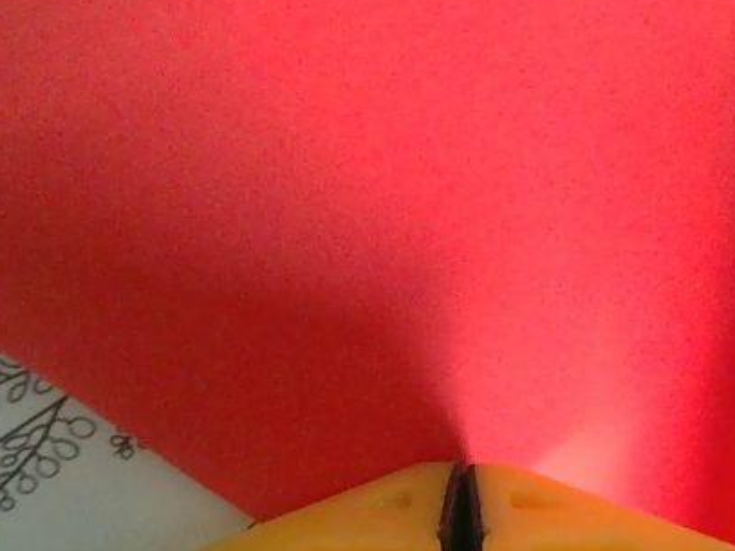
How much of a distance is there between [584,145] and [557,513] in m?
0.044

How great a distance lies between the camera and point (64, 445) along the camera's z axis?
2.79 inches

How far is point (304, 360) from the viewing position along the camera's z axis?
0.078 meters

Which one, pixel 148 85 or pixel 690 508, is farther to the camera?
pixel 690 508

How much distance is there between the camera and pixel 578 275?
0.091 m

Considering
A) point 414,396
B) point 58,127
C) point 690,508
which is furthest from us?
point 690,508

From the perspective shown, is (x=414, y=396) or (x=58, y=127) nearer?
(x=58, y=127)

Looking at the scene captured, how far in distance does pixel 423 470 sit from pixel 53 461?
1.57 inches

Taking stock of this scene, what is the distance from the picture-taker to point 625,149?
0.088 m

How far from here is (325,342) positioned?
0.079 m

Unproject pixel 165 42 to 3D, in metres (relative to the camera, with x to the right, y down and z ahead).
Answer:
(-0.018, -0.021, 0.063)

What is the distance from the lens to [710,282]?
0.102 m

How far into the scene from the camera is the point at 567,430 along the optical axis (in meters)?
0.099

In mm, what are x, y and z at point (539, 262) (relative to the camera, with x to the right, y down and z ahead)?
(22, -2, 88)

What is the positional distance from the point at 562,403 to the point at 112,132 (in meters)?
0.066

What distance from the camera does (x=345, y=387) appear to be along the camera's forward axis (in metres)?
0.082

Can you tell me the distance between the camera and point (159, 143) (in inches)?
2.59

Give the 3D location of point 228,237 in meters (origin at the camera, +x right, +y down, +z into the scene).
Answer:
(-0.013, -0.004, 0.071)

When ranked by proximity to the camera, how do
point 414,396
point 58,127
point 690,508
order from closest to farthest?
point 58,127, point 414,396, point 690,508

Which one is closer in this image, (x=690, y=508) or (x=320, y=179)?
(x=320, y=179)

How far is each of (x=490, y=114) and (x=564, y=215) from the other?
0.058ft

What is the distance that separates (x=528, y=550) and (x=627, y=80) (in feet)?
0.186

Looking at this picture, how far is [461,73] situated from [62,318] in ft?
0.153
